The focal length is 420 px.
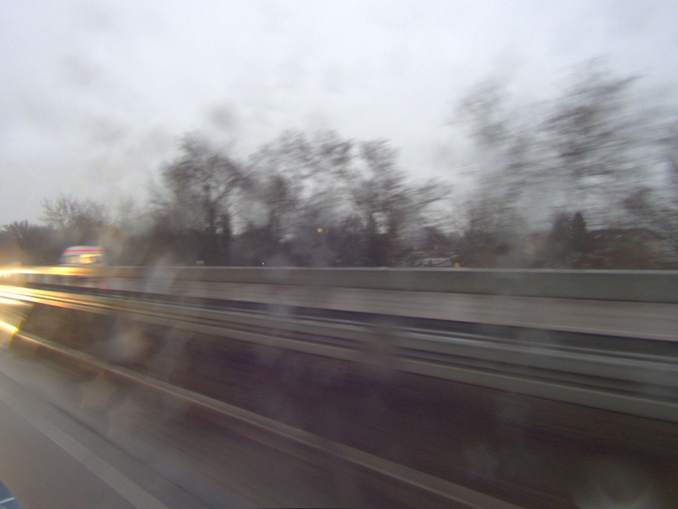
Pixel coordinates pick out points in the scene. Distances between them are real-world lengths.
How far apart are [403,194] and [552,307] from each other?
22917mm

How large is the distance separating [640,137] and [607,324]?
16.1 m

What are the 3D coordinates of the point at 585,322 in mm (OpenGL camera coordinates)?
(1710, -461, -3092)

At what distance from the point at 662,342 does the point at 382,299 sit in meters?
2.01

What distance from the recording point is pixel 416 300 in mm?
3617

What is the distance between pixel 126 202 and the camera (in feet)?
157

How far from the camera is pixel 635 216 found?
16.5 meters

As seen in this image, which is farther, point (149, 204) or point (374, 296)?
point (149, 204)

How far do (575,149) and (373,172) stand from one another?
635 inches

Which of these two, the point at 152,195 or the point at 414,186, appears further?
the point at 152,195

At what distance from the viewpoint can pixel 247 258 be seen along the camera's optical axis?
31223mm

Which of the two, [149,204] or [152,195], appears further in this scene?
[152,195]

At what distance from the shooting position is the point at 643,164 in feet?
51.0

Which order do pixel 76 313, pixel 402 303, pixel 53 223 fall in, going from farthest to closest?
pixel 53 223 → pixel 76 313 → pixel 402 303

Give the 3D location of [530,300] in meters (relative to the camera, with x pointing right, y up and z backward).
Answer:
(1.36, -0.32, -3.15)

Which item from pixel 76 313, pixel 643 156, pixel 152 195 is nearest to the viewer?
pixel 76 313

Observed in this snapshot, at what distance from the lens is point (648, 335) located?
3206 mm

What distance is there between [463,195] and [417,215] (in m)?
4.42

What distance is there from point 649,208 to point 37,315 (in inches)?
805

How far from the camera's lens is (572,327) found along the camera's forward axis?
3.38 m

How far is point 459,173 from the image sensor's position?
823 inches

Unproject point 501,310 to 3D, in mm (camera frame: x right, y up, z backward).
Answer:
(1213, -407, -3285)

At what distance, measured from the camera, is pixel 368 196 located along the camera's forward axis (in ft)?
83.1
